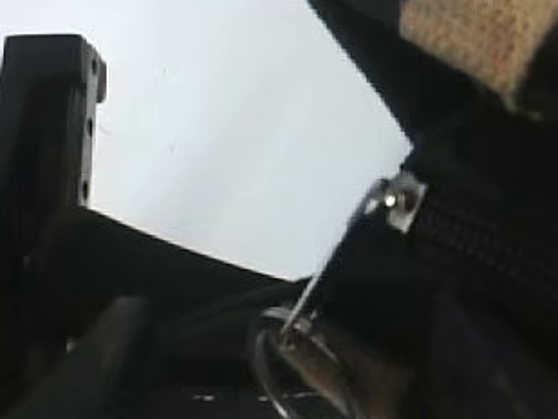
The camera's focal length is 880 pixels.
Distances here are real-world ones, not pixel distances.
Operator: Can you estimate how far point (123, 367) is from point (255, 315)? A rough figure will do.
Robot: about 5 centimetres
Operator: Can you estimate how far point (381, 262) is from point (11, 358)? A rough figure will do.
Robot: about 8 centimetres
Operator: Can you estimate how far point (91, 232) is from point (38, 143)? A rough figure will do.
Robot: about 3 centimetres
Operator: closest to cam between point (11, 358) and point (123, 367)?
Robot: point (123, 367)
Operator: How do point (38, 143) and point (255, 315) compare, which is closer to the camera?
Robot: point (255, 315)
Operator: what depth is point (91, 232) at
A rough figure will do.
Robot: about 17 centimetres
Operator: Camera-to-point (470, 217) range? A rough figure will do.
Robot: about 12 centimetres
